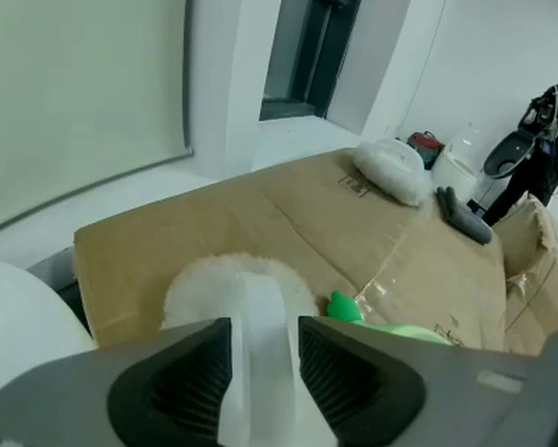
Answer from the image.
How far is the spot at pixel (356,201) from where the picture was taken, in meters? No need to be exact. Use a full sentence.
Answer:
Along the camera's viewing axis, the spot at pixel (356,201) is 0.35 meters out.
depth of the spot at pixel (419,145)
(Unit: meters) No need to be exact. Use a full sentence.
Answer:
Seen from the camera, the spot at pixel (419,145) lies at a depth of 1.78 meters.
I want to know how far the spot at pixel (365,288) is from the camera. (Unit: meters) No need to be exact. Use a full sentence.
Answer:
Along the camera's viewing axis, the spot at pixel (365,288) is 0.23 meters out.
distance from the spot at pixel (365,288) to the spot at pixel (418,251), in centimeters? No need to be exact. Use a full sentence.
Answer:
Between the spot at pixel (365,288) and the spot at pixel (418,251), the distance is 14 centimeters.
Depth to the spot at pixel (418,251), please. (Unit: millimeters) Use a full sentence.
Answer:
The estimated depth of the spot at pixel (418,251) from the camera is 298 millimeters.
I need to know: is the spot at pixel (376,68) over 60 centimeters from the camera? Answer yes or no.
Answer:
yes
